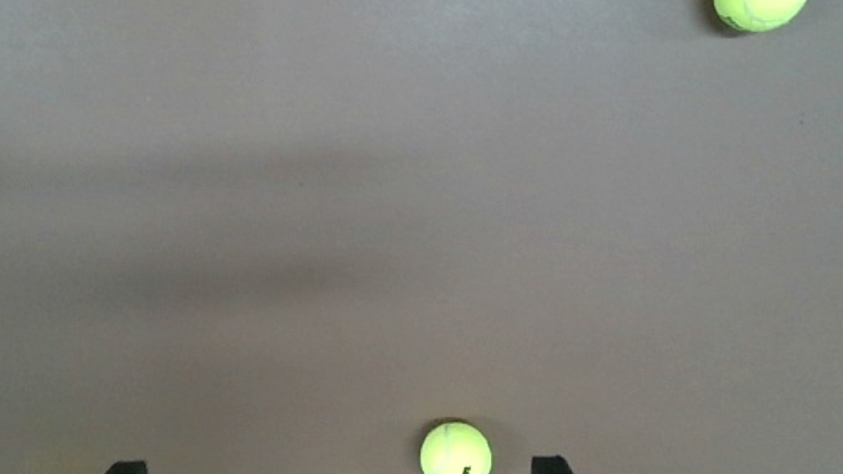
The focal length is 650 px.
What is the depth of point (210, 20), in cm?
56.0
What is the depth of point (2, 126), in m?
0.589
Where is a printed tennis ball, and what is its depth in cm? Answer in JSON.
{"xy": [456, 456], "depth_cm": 60.5}
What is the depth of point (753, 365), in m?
0.628
